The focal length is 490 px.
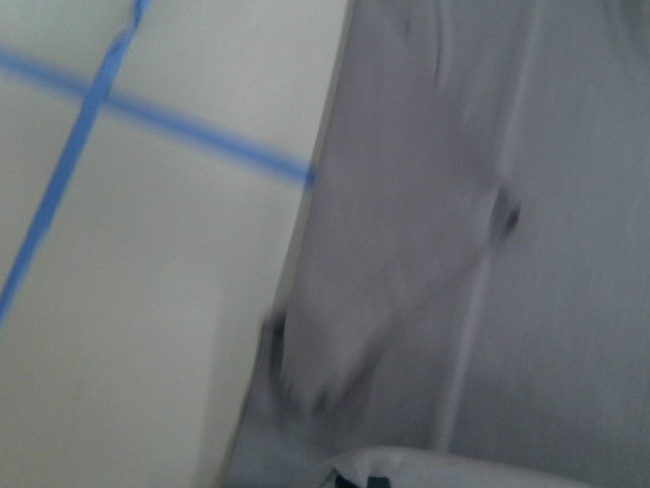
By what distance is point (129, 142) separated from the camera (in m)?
0.27

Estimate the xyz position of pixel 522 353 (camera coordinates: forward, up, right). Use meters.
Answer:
(0.278, -0.063, 0.113)

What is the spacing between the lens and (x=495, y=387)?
0.27 metres

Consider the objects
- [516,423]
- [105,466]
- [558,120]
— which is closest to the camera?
[105,466]

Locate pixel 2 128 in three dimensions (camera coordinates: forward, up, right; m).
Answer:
(0.266, 0.063, -0.176)

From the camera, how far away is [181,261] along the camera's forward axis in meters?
0.27

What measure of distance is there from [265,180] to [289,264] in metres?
0.05

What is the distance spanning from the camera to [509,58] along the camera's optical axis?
0.987 ft

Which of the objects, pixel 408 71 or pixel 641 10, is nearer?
pixel 408 71

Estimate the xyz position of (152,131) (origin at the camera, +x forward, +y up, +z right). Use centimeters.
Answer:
(27.5, 6.3, -9.7)

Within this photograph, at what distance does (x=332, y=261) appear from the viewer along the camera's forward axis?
0.897 ft

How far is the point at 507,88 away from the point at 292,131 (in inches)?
5.30

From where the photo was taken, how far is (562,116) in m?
0.30

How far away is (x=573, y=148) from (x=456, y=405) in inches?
6.72

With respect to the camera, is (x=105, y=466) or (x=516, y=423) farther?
(x=516, y=423)

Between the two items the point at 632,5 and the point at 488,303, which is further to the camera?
the point at 632,5

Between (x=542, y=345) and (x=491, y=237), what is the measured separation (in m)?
0.07

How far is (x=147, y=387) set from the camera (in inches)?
10.16

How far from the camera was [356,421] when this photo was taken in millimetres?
265

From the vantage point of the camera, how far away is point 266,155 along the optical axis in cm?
28.0

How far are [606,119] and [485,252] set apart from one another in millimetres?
119

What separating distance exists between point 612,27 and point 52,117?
1.136ft

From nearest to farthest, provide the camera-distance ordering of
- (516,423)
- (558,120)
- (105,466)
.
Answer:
(105,466) < (516,423) < (558,120)
